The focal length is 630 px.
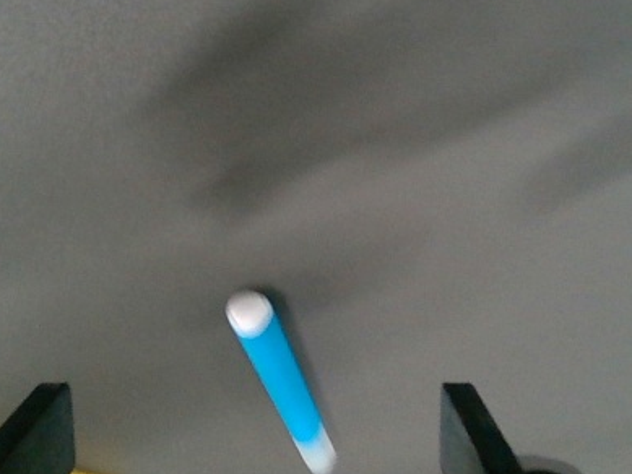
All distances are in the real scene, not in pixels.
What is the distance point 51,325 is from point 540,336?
18.0 cm

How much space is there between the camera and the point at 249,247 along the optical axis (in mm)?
193

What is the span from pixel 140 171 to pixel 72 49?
0.039m

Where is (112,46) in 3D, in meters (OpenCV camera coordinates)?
(-0.046, -0.043, 0.136)

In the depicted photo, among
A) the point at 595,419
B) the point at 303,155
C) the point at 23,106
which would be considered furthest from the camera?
the point at 595,419

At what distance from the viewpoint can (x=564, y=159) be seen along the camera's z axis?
0.582 ft

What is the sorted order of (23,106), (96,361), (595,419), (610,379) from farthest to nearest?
(595,419)
(610,379)
(96,361)
(23,106)

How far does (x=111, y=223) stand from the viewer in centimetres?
17.9

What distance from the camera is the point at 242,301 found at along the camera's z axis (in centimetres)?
20.8

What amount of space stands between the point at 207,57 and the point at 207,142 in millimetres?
25

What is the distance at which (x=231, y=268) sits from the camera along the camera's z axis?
0.655 feet

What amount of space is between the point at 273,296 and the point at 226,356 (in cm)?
4.1

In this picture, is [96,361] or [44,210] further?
[96,361]

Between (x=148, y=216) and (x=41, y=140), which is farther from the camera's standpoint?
(x=148, y=216)

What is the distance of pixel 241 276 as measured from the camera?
0.204 meters

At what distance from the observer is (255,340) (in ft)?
0.686

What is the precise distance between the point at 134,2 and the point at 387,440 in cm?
24.1

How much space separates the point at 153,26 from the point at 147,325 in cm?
11.7

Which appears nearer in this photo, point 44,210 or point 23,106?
point 23,106

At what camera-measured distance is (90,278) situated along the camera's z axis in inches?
7.77

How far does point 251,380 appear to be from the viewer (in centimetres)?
25.4

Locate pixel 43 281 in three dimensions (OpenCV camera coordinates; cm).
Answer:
(-8.6, 1.4, 19.6)

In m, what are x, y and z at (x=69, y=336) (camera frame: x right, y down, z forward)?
(-0.087, 0.035, 0.220)
